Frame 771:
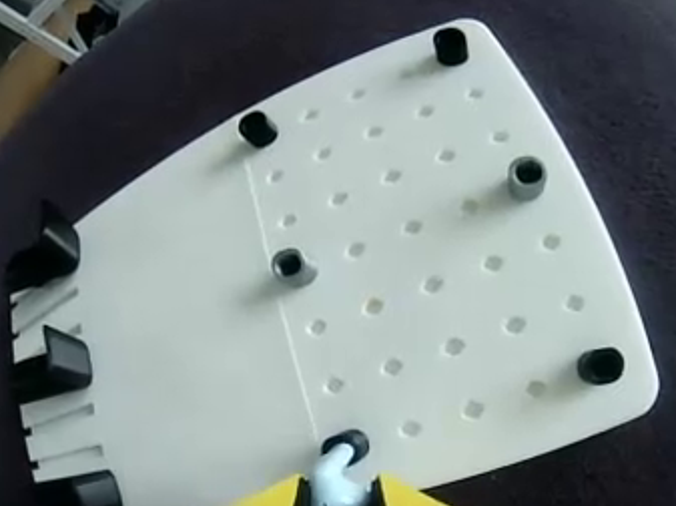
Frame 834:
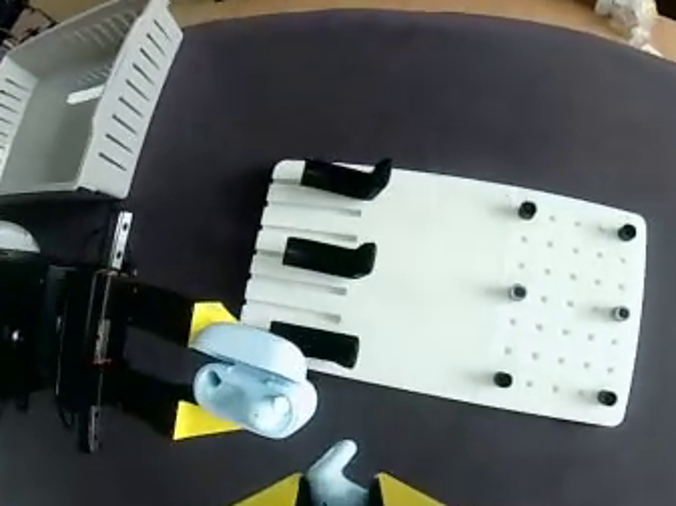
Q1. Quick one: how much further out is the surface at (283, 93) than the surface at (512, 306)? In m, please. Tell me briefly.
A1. That's about 0.096 meters.

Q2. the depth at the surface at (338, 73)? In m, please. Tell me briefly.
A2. About 0.363 meters.

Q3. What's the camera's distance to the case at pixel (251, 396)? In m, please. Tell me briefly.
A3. 0.157 meters from the camera.

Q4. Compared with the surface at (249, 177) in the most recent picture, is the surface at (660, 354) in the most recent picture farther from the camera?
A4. no

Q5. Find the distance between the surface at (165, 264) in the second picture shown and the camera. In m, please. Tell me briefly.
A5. The surface at (165, 264) in the second picture shown sits about 0.361 meters away.

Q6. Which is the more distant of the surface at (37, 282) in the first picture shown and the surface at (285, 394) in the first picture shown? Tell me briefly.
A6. The surface at (37, 282) in the first picture shown lies farther out.

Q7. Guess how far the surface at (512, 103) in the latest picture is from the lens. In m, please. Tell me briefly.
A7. Roughly 0.316 meters.

